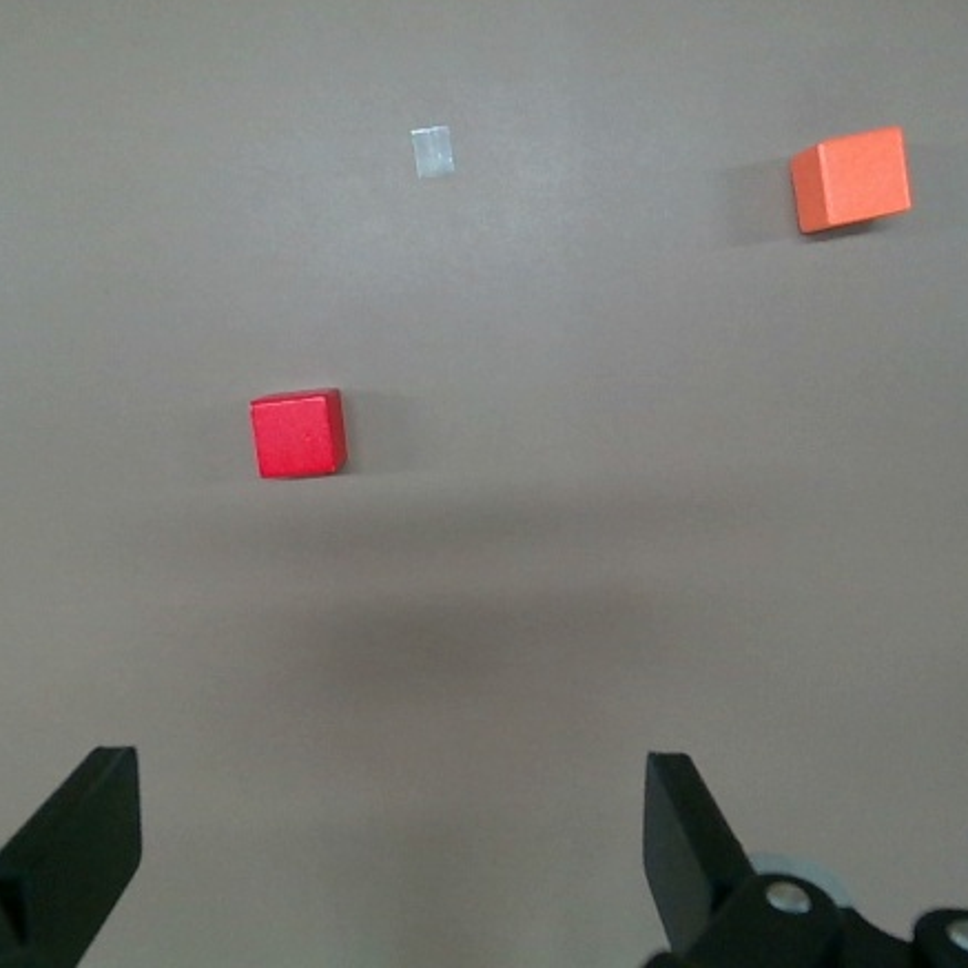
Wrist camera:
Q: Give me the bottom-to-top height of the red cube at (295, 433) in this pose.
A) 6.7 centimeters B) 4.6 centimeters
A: B
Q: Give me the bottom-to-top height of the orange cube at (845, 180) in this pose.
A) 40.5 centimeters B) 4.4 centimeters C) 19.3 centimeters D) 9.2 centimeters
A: B
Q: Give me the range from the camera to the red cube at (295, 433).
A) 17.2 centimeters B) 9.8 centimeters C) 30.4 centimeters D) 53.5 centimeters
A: D
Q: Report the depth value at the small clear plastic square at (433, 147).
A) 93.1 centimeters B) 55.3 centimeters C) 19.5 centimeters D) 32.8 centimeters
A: B
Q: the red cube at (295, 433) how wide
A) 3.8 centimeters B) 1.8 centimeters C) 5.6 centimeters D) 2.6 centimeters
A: C
